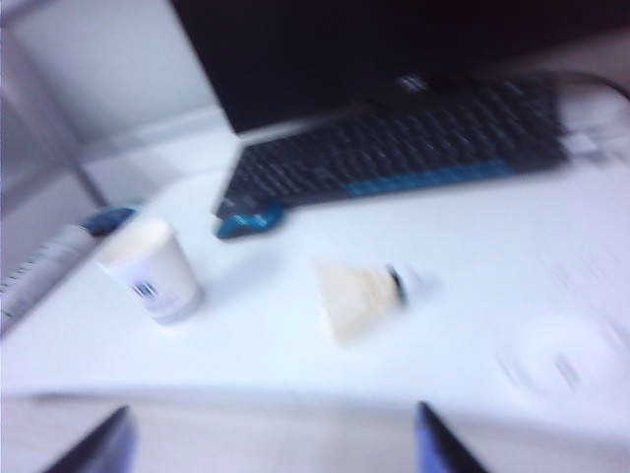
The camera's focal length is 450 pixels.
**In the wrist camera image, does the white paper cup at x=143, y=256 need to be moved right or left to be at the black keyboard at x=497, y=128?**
right

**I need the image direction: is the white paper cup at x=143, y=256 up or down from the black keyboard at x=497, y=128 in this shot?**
down

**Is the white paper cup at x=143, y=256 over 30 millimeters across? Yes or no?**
yes

